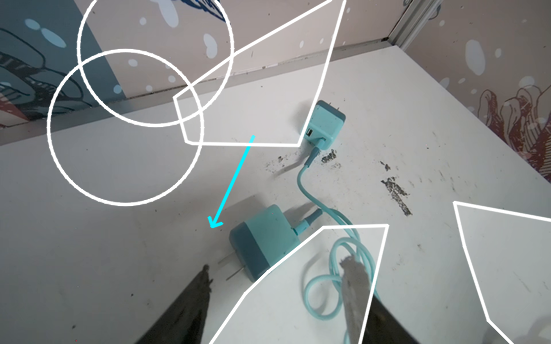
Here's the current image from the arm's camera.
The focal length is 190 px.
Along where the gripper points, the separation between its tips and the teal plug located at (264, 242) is 4.9 cm.
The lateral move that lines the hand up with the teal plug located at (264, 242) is 0.6 cm to the left.
